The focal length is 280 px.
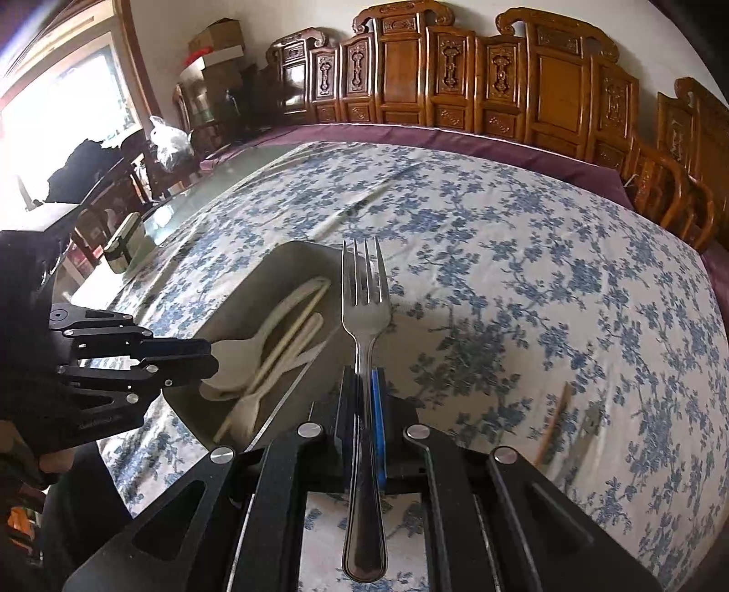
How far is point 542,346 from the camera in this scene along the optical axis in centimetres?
22.4

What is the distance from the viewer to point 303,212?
1.420 feet

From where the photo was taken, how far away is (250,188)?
0.55 meters

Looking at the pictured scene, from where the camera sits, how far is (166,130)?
1254mm

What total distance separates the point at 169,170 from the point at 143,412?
186.9 cm

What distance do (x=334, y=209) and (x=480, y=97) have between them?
3.173 ft

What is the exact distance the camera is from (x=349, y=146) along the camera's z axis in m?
0.61

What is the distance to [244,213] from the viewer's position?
0.47 metres

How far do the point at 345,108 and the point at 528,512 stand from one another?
159.5 cm

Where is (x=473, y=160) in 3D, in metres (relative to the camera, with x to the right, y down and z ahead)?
(0.227, -0.302, 0.488)

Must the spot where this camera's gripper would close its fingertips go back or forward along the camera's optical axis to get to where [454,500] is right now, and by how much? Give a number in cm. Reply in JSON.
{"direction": "back", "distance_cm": 7.7}

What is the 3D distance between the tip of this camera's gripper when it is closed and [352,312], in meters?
0.04

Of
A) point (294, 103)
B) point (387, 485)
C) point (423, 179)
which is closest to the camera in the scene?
point (387, 485)

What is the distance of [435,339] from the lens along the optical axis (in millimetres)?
250

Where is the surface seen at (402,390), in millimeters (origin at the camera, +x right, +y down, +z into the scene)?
(33, 69, 225)

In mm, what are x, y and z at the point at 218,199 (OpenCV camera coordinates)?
(-334, -251, 553)

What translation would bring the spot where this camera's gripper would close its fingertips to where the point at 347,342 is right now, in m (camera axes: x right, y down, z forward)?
(-0.013, -0.009, 0.094)

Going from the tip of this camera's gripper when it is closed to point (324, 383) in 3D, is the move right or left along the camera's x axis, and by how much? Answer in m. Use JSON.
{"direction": "left", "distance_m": 0.031}

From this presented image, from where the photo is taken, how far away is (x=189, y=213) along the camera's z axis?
54.8 centimetres

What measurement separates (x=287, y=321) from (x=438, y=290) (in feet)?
0.52

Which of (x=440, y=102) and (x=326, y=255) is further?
(x=440, y=102)

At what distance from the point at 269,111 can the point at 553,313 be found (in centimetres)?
197.1

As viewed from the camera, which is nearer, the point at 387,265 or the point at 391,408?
the point at 391,408

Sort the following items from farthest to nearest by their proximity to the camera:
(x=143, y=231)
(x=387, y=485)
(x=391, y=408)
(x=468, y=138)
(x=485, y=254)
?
(x=468, y=138) > (x=143, y=231) > (x=485, y=254) > (x=391, y=408) > (x=387, y=485)

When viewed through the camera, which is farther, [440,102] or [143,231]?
[440,102]

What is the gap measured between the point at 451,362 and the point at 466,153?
815 millimetres

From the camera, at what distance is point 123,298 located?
1.270 feet
